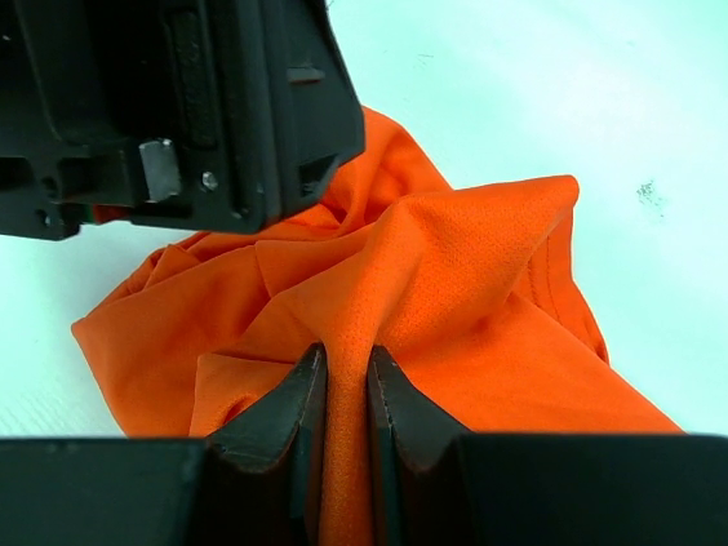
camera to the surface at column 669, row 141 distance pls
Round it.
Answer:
About 26 cm.
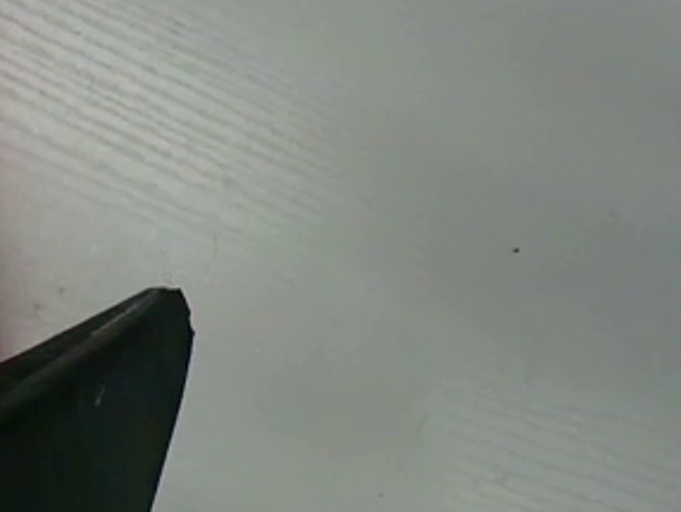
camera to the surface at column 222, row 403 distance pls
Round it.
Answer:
About 26 cm.
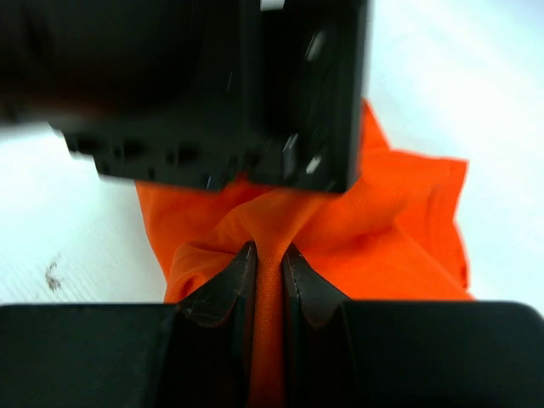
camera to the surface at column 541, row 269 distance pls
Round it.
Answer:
About 23 cm.
